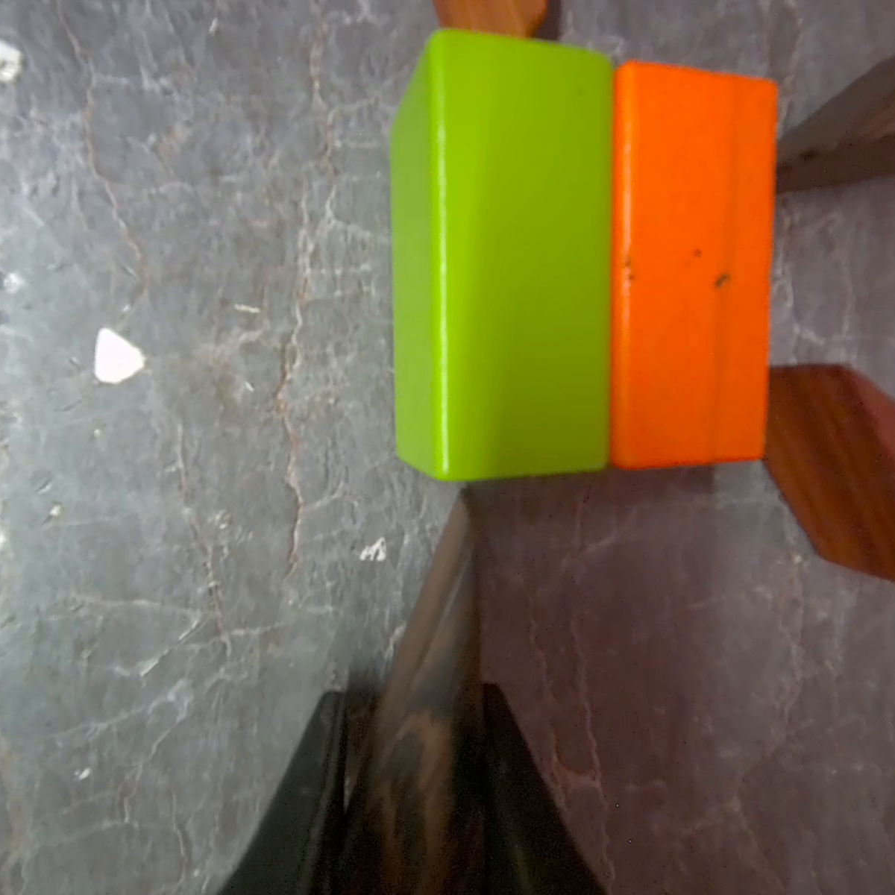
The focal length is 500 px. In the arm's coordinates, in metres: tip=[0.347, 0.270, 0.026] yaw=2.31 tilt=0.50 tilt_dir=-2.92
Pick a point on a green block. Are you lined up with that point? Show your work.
Green block: at (501, 141)
Spot straight below the gripper: (399, 724)
Offset right in the image: about 0.009 m
Offset up in the image: about 0.091 m
Image right, in the arm's axes = (cos(yaw), sin(yaw)) = (cos(2.31), sin(2.31)) = (-0.674, 0.739)
Image up, in the arm's axes = (-sin(yaw), cos(yaw)) = (-0.739, -0.674)
Move = offset right * image right + offset up * image up = 0.009 * (-0.674, 0.739) + 0.091 * (-0.739, -0.674) = (-0.073, -0.055) m
Target = tip + move = (0.347, 0.270) + (-0.073, -0.055) = (0.274, 0.215) m
Length of the move = sqrt((-0.073)^2 + (-0.055)^2) = 0.091 m
Lined up (within 0.02 m)? 0.091 >= 0.02, so no
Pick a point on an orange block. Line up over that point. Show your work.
Orange block: at (695, 122)
Spot straight below the gripper: (399, 724)
Offset right in the image: about 0.042 m
Offset up in the image: about 0.097 m
Image right, in the arm's axes = (cos(yaw), sin(yaw)) = (cos(2.31), sin(2.31)) = (-0.674, 0.739)
Image up, in the arm's axes = (-sin(yaw), cos(yaw)) = (-0.739, -0.674)
Move = offset right * image right + offset up * image up = 0.042 * (-0.674, 0.739) + 0.097 * (-0.739, -0.674) = (-0.100, -0.034) m
Target = tip + move = (0.347, 0.270) + (-0.100, -0.034) = (0.247, 0.236) m
Length of the move = sqrt((-0.100)^2 + (-0.034)^2) = 0.106 m
Already lined up (within 0.02 m)? 0.106 >= 0.02, so no
